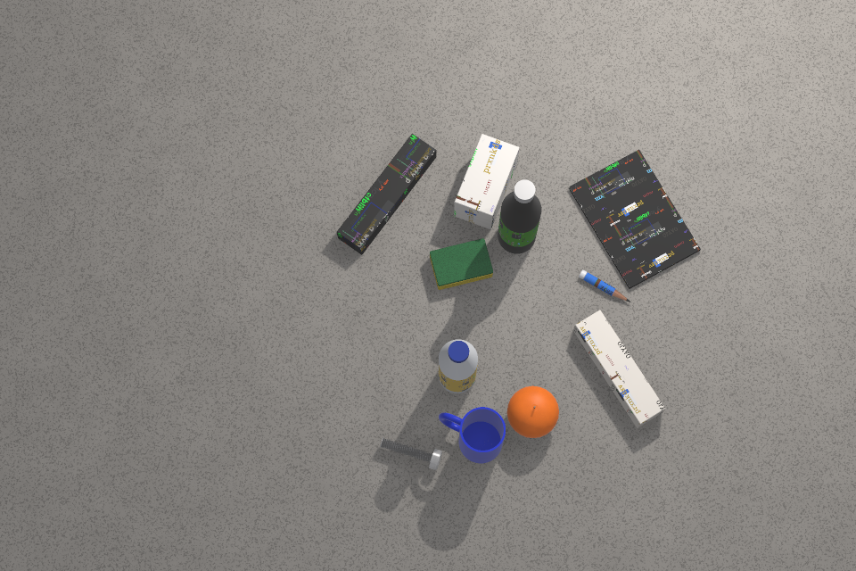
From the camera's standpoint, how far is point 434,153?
2.426 meters

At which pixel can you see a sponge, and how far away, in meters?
[461,264], 2.379 meters

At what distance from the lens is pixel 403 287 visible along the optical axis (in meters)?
2.401

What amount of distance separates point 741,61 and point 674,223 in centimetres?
30.0

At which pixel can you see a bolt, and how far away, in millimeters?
[414, 452], 2316 millimeters

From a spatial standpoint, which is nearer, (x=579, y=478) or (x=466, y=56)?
(x=579, y=478)

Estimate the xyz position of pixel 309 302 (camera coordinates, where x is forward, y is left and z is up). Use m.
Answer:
(2.396, 0.183, -0.026)

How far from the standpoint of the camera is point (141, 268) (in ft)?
7.909

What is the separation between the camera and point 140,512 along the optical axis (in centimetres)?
231.7

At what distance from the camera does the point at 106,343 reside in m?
2.381

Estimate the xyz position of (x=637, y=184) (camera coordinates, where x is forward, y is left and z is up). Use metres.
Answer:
(2.430, -0.328, 0.159)

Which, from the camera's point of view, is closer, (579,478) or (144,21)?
(579,478)

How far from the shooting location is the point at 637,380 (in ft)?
7.615

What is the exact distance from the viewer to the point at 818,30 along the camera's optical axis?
2503 mm

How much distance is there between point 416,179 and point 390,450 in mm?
428

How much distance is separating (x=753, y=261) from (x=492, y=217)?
1.362 ft

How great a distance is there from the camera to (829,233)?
241.8 centimetres

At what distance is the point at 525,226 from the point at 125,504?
72.9 cm
